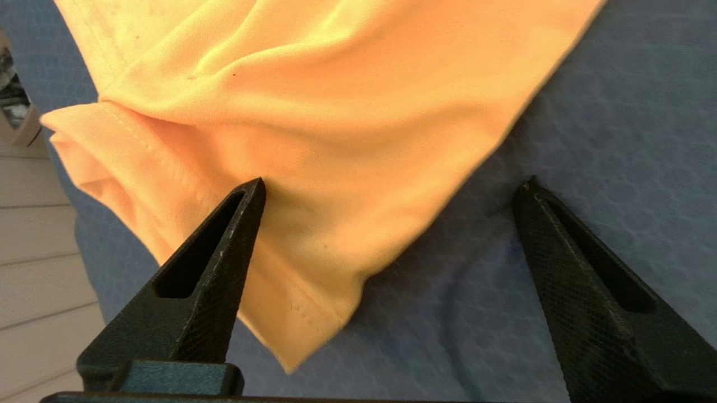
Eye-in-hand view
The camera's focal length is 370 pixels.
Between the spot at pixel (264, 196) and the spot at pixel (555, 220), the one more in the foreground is the spot at pixel (555, 220).
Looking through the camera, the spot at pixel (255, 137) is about 12.1 cm away.
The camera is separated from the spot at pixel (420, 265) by 13.0 cm.
